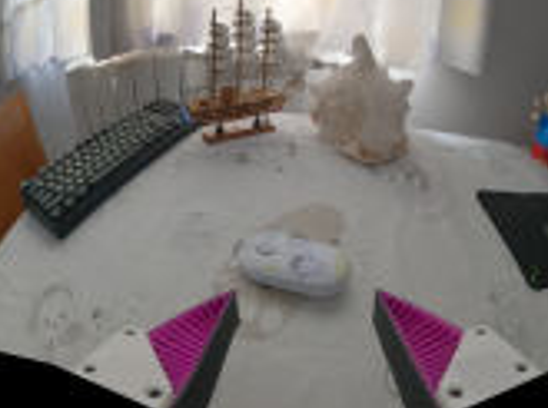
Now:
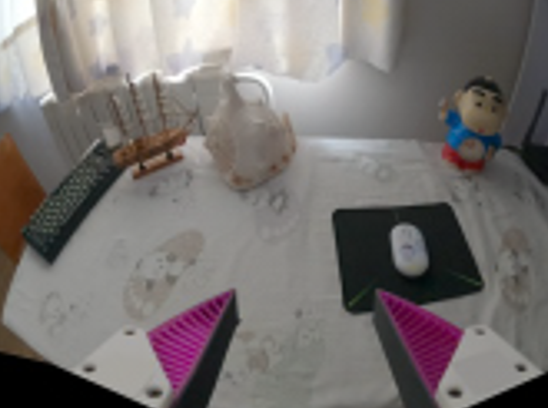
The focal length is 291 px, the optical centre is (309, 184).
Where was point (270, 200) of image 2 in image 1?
[408, 178]
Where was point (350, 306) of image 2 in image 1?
[533, 284]
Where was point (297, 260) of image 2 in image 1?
[466, 239]
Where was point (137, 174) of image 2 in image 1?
[212, 138]
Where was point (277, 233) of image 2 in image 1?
[432, 211]
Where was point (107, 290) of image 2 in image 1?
[178, 286]
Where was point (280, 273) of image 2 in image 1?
[456, 254]
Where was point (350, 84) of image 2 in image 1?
[433, 88]
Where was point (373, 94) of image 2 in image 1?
[453, 101]
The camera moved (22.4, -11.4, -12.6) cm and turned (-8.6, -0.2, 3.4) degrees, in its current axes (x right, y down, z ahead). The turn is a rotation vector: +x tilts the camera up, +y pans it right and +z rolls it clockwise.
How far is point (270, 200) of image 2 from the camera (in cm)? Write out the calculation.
In image 1: (408, 178)
Lens distortion: small
With the camera's turn undone = (408, 178) rotated by (8.6, 0.2, -3.4) degrees = (409, 128)
Shift in x = 409 - 270 = 139 px
Pixels from centre = 409 - 309 = 100 px
Depth = (focal length * move right - pixels from centre * move ahead) / shift = (291 * 22.4 - 100 * (-12.6)) / 139 = (6518.4 - (-1260)) / 139 = 7778.4 / 139 = 56.0 cm
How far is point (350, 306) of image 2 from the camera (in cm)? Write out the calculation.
In image 1: (533, 284)
Lens distortion: too large to triangulate
Estimated depth ≈ 40.1 cm
